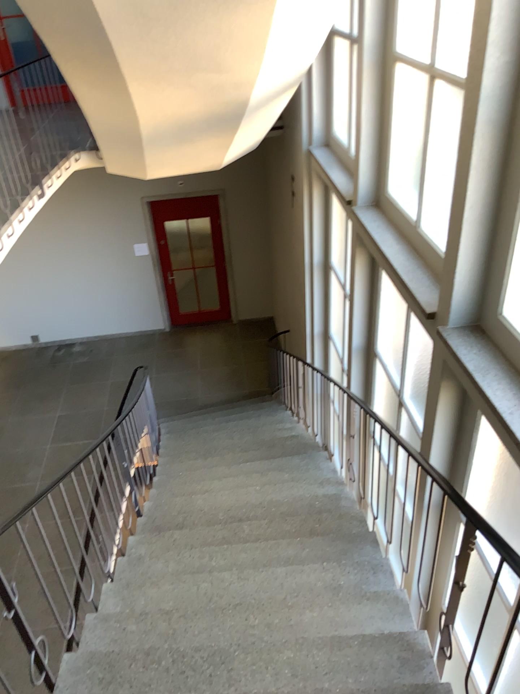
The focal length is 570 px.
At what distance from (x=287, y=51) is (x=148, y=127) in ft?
4.19

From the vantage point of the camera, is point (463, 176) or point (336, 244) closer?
point (463, 176)

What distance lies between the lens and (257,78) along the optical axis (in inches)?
136

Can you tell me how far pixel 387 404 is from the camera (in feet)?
14.2

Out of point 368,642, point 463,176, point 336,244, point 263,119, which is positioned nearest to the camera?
point 463,176

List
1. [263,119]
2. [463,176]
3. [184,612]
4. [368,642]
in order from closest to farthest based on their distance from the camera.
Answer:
[463,176] < [368,642] < [184,612] < [263,119]

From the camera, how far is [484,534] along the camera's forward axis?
195 centimetres

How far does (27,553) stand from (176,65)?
8.28 ft

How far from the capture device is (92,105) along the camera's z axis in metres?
3.90

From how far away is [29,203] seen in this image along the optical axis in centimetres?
457

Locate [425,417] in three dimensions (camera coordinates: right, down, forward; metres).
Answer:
(0.90, 0.42, 3.11)

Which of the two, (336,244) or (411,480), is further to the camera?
(336,244)

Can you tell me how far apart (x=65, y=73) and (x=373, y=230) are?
2139 millimetres

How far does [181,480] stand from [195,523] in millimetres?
940

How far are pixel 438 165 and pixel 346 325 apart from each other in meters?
1.99

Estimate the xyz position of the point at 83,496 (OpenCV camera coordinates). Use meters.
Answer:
(-0.94, 0.85, 3.10)

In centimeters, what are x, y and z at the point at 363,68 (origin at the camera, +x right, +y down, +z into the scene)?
(67, -174, 368)

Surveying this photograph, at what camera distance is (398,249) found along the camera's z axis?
349cm

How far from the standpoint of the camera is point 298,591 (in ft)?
9.71

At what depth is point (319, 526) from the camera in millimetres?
3734

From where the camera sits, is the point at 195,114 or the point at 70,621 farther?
the point at 195,114

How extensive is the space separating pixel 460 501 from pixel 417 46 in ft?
7.84

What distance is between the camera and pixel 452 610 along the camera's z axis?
7.55 feet
